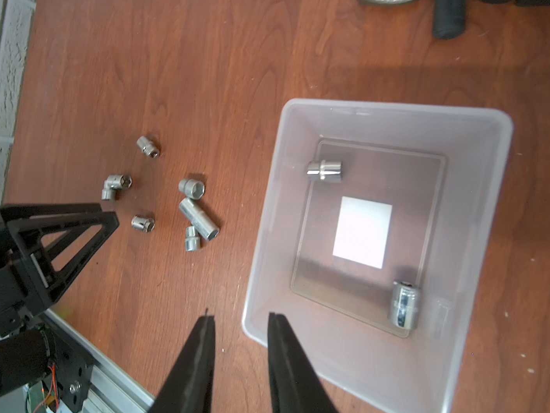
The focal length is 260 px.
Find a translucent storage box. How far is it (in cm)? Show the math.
Position in the image: (481, 123)
Edges: (343, 389), (400, 104)
Span in the image = √((400 − 343)² + (389 − 104)²) = 291 px
Actual span ≈ 14.5 cm
Distance = focal length × actual span / span in the image = 260 × 14.5 / 291 = 13.0 cm
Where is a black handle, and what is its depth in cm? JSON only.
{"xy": [450, 2], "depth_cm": 18.0}
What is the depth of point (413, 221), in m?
0.189
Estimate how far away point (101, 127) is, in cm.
38.1
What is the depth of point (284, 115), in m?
0.165
